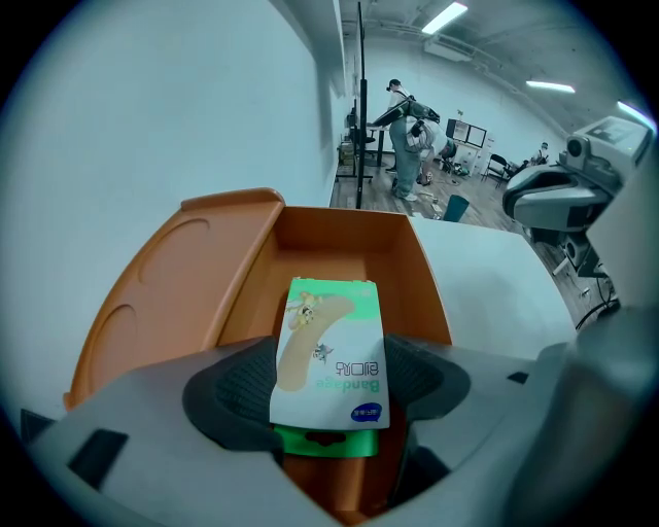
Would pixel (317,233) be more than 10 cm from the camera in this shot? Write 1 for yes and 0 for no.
1
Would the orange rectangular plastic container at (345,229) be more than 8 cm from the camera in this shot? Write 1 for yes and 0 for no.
1
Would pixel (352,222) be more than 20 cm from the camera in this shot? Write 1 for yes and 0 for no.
0
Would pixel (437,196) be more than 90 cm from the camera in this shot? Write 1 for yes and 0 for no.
1
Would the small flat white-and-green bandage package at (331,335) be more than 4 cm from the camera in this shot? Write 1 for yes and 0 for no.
1
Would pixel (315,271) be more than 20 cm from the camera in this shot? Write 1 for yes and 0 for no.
0
